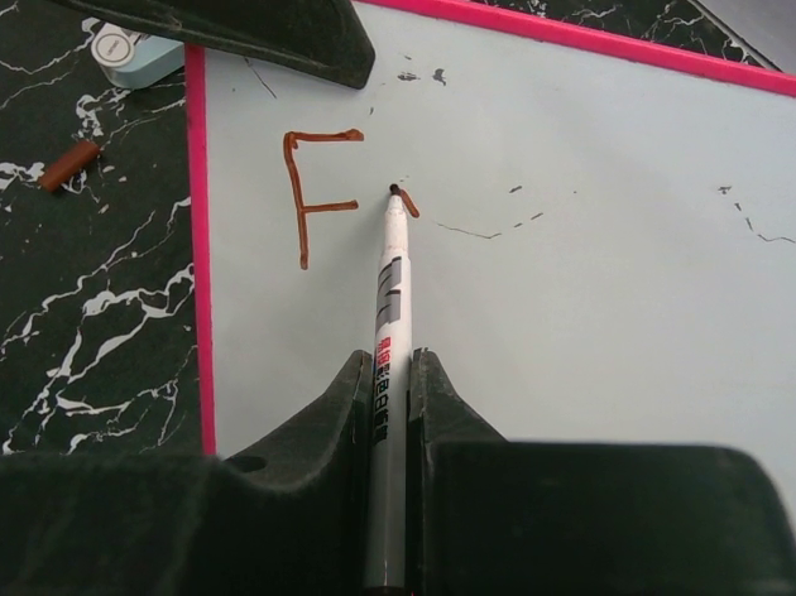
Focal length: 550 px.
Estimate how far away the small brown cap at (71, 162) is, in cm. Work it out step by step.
Actual span ≈ 4.4 cm
Edge pixels: (42, 188), (94, 143)
Span in pixels = sqrt((94 - 42)^2 + (188 - 143)^2) = 69 px
Distance from the camera = focal length * actual span / span in pixels = 550 * 4.4 / 69 = 35.1 cm
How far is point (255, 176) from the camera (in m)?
0.190
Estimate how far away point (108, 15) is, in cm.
13.5
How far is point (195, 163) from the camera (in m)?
0.187
